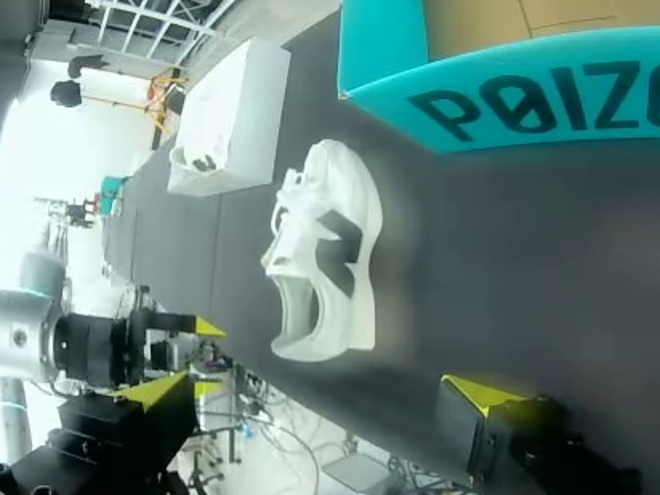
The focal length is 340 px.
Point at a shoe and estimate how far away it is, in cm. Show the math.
Pixel: (325, 218)
Edge pixels: (315, 360), (327, 139)
Apparent size = √((327 − 315)² + (360 − 139)²) = 221 px
True size ≈ 28.0 cm
Depth = focal length × true size ÷ apparent size = 340 × 28.0 ÷ 221 = 43.1 cm
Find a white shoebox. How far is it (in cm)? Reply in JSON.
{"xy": [226, 157], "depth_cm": 55.3}
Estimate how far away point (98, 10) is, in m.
3.16
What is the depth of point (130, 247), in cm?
179.9
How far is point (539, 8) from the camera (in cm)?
23.9
